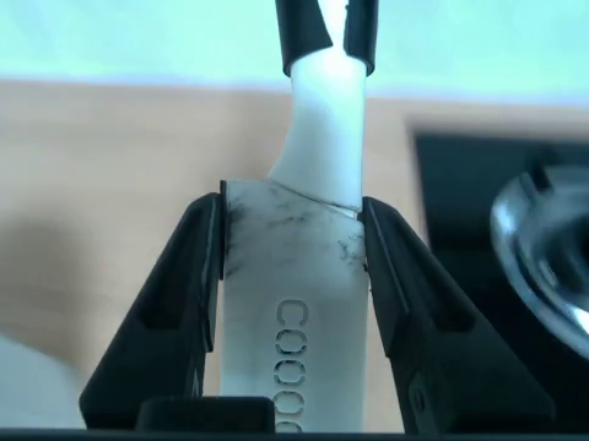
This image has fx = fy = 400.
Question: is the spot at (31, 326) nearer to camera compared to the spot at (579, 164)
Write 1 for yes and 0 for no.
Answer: 1

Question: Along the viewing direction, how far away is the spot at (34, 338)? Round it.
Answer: around 15 in

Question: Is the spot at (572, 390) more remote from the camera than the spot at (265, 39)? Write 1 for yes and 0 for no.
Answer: 0

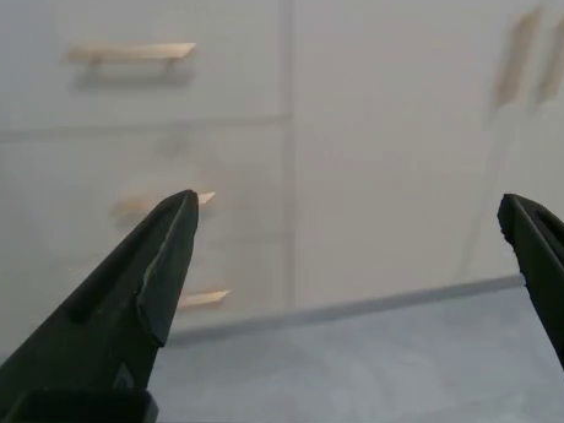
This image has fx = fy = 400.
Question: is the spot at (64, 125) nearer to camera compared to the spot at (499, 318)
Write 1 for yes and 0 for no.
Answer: 1

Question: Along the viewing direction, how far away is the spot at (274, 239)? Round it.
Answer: around 31 in

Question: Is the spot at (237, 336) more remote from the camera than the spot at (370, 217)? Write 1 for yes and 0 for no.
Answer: 1

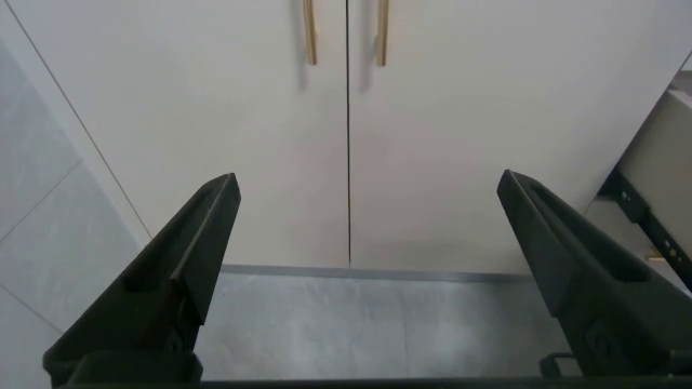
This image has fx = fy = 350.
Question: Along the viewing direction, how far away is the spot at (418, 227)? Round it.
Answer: around 27 in

